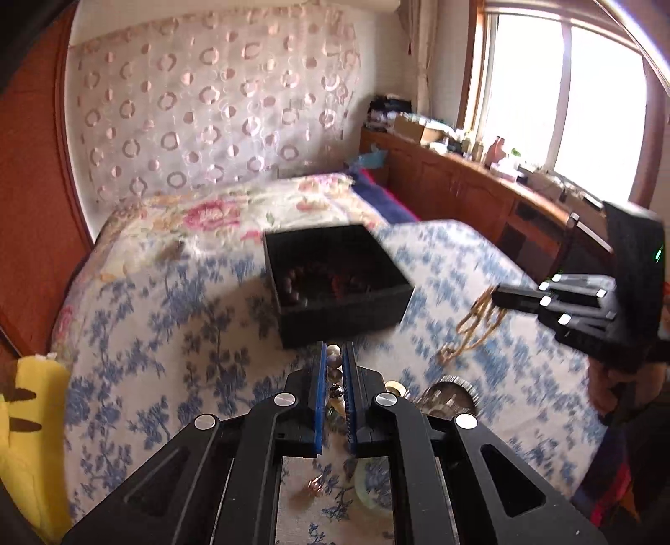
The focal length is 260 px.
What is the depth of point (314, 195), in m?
1.222
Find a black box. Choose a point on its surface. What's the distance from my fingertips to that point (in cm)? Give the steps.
Where the fingertips would meet: at (334, 352), depth ~ 13.1 cm
Black box: at (345, 248), depth ~ 32.7 cm
Forward = object depth - fingertip depth = 32.7 - 13.1 = 19.6 cm
Right of the fingertips ~ 1.4 cm
Down from the fingertips ~ -8.2 cm
Distance = sqrt(forward**2 + right**2 + down**2) = sqrt(19.6**2 + 1.4**2 + (-8.2)**2) = 21.3 cm
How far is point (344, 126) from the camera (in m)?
1.909
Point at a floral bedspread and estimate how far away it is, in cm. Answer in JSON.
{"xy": [163, 337], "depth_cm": 23.0}
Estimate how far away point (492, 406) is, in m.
0.200
